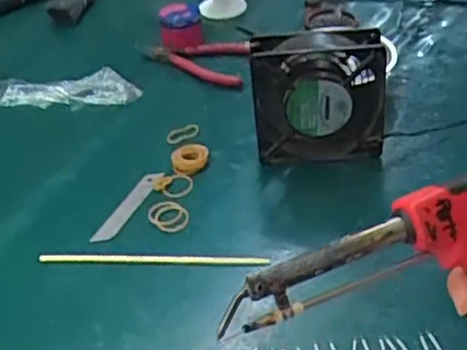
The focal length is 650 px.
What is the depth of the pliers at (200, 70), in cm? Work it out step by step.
Edge pixels: (137, 47), (250, 43)
Actual size parallel to the image plane ~ 14.4 cm
Size in the image = sqrt((250 - 137)**2 + (47 - 43)**2) = 113 px
Distance = focal length * actual size / size in the image = 650 * 14.4 / 113 = 82.8 cm
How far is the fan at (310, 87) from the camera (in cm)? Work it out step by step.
Edge pixels: (252, 93), (385, 93)
Actual size parallel to the image plane ~ 12.7 cm
Size in the image = 385 - 252 = 133 px
Distance = focal length * actual size / size in the image = 650 * 12.7 / 133 = 62.1 cm
